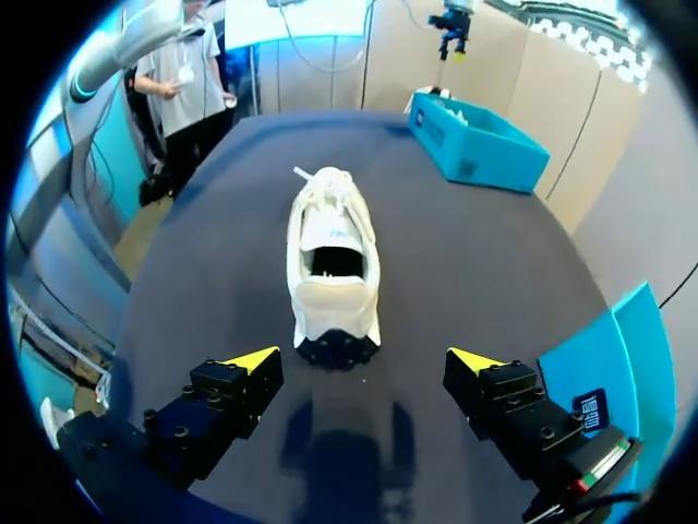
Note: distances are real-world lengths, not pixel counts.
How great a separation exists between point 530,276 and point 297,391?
1.311 ft

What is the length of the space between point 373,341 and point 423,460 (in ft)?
0.479

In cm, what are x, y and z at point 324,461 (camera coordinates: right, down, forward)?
(-4.0, 19.1, 16.5)

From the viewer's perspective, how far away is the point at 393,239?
348 millimetres

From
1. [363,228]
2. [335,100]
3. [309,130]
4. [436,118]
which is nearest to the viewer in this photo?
[363,228]

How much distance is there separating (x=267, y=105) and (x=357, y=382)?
227.1 centimetres

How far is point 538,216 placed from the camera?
17.77 inches

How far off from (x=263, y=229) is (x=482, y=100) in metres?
2.405

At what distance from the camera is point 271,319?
0.255 m

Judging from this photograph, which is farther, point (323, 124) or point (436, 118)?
point (323, 124)

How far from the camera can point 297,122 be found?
66.3 centimetres

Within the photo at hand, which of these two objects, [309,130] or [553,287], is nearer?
[553,287]

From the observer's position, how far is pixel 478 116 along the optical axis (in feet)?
2.105

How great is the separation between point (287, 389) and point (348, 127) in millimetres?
730

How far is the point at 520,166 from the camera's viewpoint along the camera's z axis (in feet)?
1.439

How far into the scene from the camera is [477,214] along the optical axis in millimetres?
413

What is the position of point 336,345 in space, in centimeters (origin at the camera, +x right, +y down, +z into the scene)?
(-2.3, 6.2, 17.7)

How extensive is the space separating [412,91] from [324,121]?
1518 millimetres

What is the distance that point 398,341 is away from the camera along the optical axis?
0.831 feet

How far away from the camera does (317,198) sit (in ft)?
0.816

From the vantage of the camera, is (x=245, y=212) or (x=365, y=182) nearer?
(x=245, y=212)

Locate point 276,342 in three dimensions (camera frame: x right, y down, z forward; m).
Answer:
(-0.100, 0.084, 0.239)

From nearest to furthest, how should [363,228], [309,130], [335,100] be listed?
[363,228]
[309,130]
[335,100]
